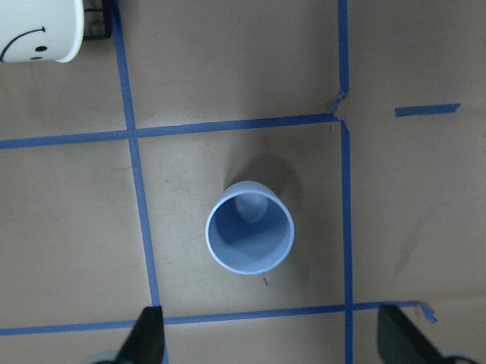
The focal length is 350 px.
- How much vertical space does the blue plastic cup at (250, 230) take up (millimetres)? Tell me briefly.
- It's 98 millimetres tall.
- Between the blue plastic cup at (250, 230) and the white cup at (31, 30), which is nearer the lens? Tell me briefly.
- The white cup, it seems.
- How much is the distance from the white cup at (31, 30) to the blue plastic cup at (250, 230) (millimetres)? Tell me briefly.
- ~276 millimetres
